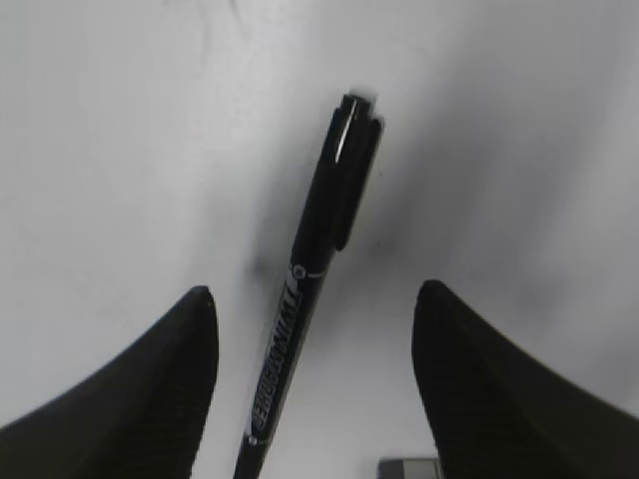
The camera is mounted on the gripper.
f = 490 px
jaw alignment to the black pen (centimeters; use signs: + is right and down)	+0.9, -3.8
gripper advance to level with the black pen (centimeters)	2.2
